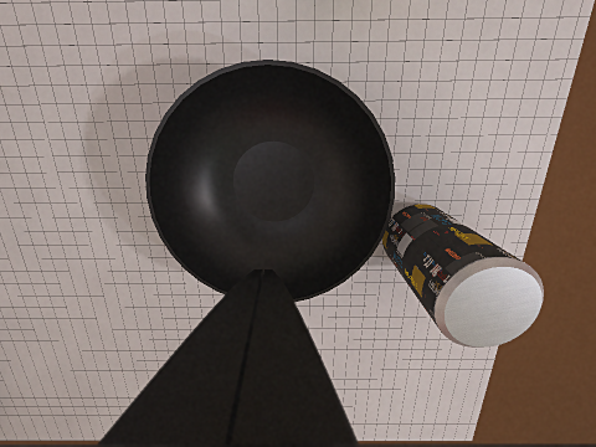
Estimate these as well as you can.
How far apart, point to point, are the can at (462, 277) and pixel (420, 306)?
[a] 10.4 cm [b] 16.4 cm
[b] 16.4 cm

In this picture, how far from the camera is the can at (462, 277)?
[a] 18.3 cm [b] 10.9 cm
[a] 18.3 cm

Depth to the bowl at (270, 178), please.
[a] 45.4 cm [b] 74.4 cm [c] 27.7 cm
[c] 27.7 cm

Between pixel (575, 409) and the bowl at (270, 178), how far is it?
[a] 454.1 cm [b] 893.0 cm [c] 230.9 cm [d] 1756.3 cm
[c] 230.9 cm

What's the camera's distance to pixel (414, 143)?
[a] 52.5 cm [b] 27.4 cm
[b] 27.4 cm

